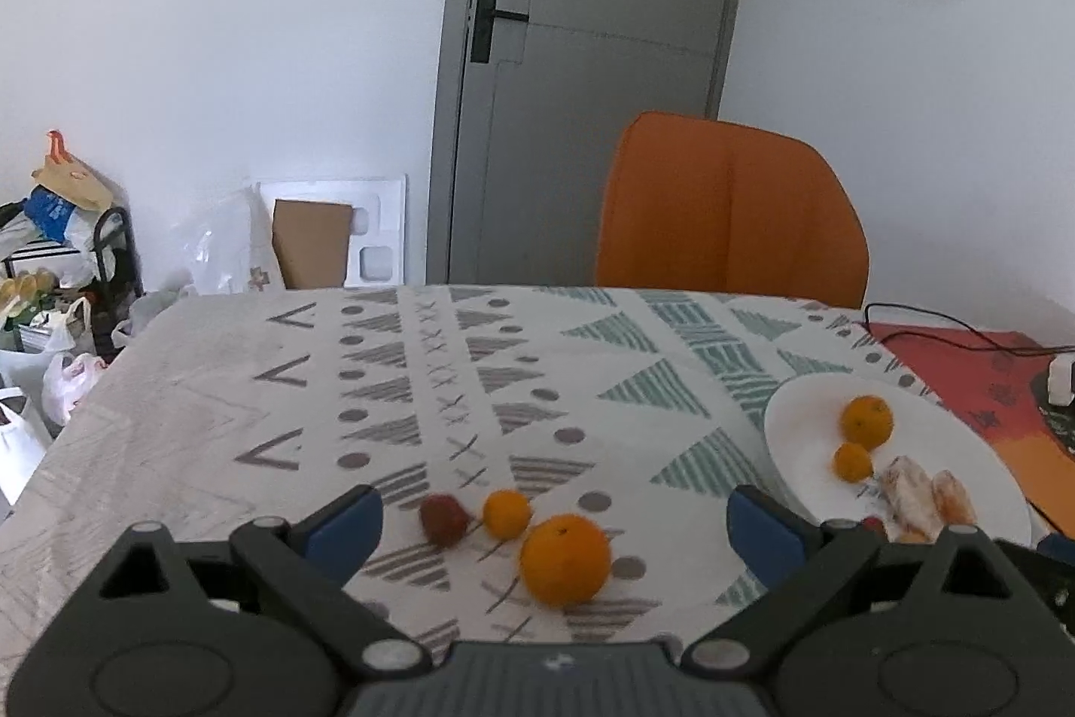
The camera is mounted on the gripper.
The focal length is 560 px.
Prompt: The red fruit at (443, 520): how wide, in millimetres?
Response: About 24 millimetres across.

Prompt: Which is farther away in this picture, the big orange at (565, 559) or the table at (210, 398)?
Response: The table is farther.

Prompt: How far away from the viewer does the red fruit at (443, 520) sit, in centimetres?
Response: The camera is 25.1 centimetres from the red fruit at (443, 520).

